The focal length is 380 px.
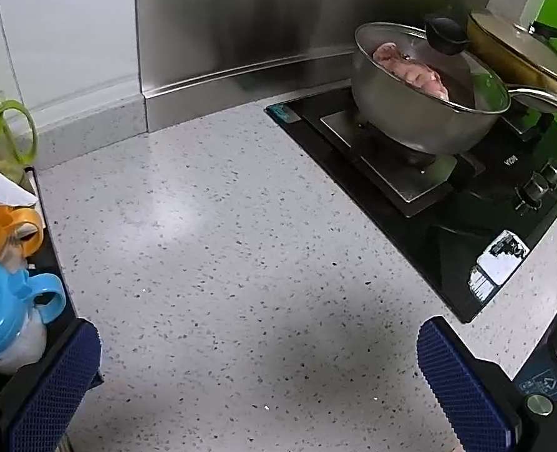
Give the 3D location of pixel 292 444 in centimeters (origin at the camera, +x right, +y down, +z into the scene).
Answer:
(1.5, 19.3, 30.0)

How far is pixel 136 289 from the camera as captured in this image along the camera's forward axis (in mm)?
368

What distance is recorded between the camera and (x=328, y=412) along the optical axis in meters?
0.322

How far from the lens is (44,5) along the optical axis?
0.982 ft

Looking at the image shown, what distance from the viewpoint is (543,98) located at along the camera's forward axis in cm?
45.5

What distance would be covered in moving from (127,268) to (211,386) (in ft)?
0.498

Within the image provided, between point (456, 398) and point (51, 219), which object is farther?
point (51, 219)

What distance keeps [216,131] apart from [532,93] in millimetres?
480

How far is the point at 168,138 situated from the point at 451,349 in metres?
0.489

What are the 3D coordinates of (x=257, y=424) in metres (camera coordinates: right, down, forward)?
(-0.017, 0.175, 0.307)

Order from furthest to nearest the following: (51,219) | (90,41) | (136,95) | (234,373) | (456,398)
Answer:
(136,95) → (51,219) → (90,41) → (234,373) → (456,398)

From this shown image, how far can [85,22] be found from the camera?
347 millimetres

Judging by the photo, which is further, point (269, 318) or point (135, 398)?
point (269, 318)

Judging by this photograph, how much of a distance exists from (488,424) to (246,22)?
0.533 meters

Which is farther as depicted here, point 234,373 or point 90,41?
point 90,41

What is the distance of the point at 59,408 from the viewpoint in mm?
77

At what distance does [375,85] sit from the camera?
0.424m

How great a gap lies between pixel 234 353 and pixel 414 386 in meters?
0.184

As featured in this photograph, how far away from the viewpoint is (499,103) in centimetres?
44.5

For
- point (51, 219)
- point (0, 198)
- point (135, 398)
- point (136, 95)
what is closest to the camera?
point (0, 198)

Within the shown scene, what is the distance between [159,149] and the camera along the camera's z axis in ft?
1.622

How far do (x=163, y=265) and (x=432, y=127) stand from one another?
341 millimetres

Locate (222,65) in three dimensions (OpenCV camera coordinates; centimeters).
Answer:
(-7.8, -23.1, 51.4)
